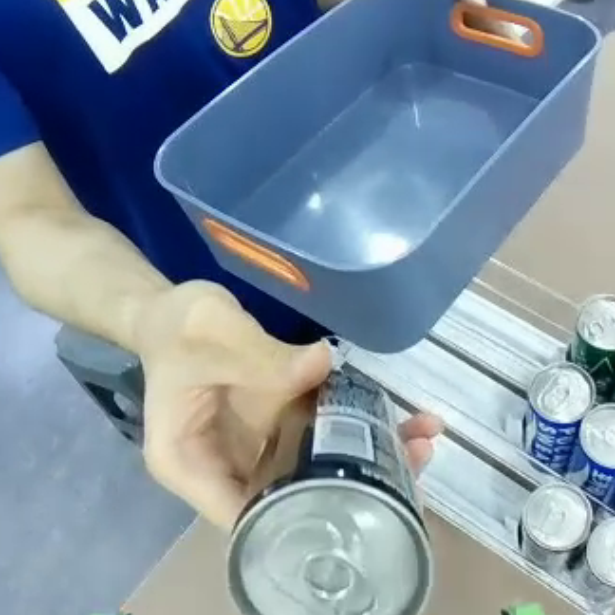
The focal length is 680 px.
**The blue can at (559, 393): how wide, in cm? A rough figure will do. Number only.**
4

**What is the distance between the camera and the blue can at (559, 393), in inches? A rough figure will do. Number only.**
20

